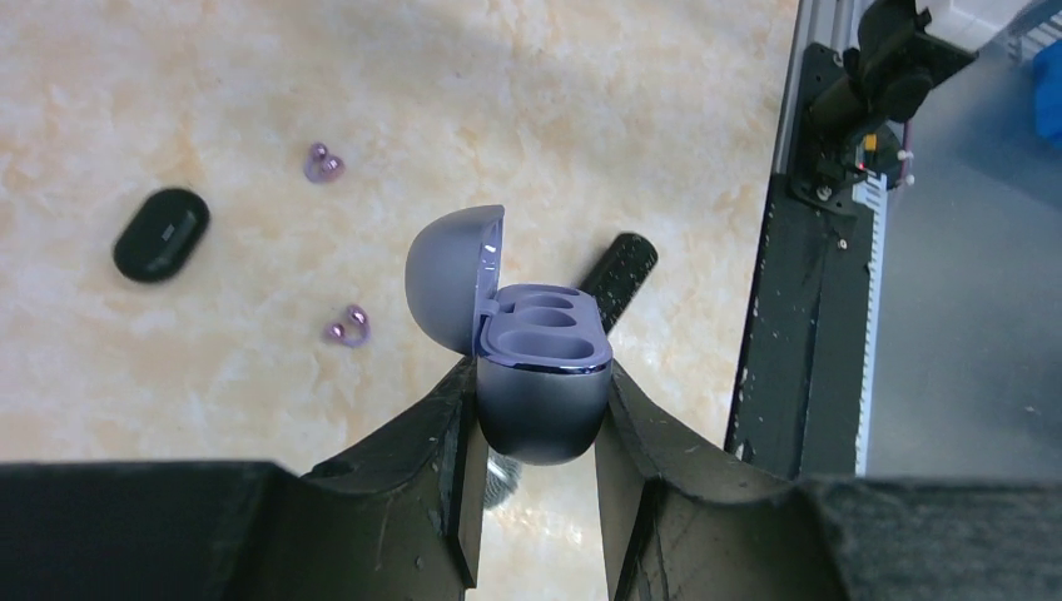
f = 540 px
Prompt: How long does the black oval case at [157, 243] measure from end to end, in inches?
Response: 3 inches

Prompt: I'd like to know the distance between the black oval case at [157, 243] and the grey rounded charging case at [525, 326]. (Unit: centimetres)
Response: 33 centimetres

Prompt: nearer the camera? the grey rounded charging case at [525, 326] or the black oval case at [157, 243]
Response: the grey rounded charging case

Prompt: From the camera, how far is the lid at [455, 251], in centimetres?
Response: 11 centimetres

